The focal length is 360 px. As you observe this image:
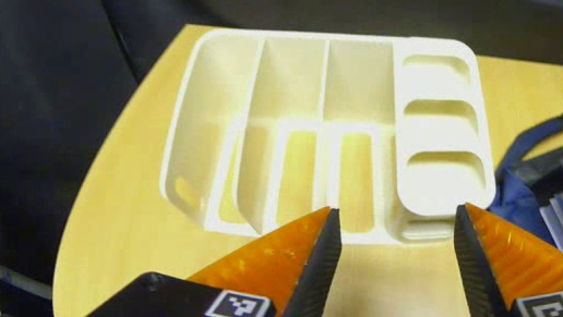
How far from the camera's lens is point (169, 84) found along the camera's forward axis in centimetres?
58.1

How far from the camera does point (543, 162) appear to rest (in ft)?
1.17

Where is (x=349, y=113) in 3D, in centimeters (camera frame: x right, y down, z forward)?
(9.9, -7.4, 49.3)

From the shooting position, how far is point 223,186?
0.47m

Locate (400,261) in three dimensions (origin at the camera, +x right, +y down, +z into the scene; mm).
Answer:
(128, 146, 382)

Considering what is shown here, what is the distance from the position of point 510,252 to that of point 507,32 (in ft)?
1.89

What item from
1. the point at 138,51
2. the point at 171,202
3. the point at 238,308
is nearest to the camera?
the point at 238,308

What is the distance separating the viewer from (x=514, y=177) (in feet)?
1.23

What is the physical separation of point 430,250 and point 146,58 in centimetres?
87.0

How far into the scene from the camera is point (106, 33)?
30.31 inches

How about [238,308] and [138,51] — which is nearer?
[238,308]

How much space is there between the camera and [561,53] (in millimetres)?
476

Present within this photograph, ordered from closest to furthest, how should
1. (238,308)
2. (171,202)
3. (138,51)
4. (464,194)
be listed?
(238,308)
(464,194)
(171,202)
(138,51)

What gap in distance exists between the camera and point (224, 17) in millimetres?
671

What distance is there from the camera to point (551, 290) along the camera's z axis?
0.07m

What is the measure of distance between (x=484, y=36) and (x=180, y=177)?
565mm

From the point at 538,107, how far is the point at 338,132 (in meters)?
0.35

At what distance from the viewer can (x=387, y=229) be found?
40.8 cm

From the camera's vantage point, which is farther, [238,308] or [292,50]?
[292,50]

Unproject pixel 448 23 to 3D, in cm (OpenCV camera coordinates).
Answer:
(28.8, -26.5, 50.7)

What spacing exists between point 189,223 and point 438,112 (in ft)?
1.12

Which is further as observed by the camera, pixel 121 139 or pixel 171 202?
pixel 121 139

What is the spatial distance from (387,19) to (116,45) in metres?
0.72
